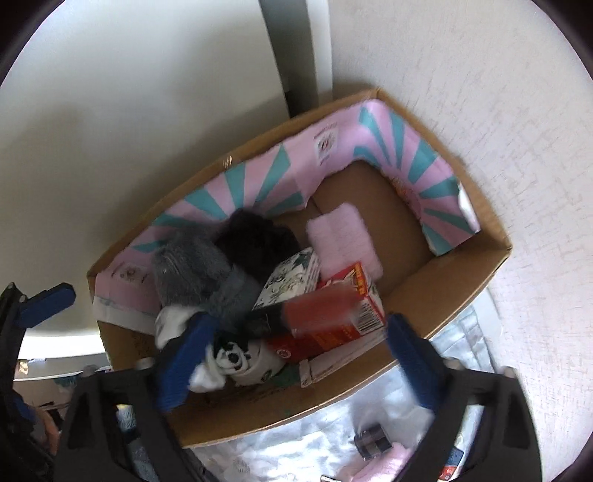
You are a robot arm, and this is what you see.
Input: How much distance separates the camera from the cardboard box at (x=463, y=274)?
Output: It's 0.129 m away.
Input: Between the white panda-print sock at (x=237, y=360) and the grey plush at (x=208, y=271), which is at greater depth?
Output: The grey plush, it's more distant.
Input: What's the 3D distance the red carton at (x=356, y=297) to the patterned white box at (x=293, y=278)?
Output: ~0.053 m
